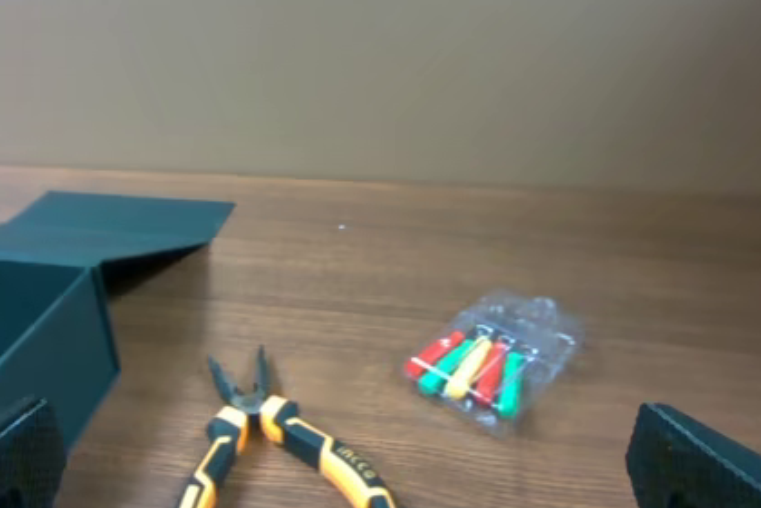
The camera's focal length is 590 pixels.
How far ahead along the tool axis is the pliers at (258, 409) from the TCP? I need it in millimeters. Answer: 178 millimeters from the fingertips.
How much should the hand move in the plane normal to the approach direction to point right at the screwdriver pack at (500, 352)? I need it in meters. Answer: The gripper should go 0.094 meters right and 0.158 meters down.
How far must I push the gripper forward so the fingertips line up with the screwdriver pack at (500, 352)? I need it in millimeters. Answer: That'd be 225 millimeters.
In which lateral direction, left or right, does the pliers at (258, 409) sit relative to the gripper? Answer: That's left.
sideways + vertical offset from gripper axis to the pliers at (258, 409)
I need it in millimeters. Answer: The sideways and vertical offset from the gripper's axis to the pliers at (258, 409) is 51 millimeters left and 161 millimeters down.
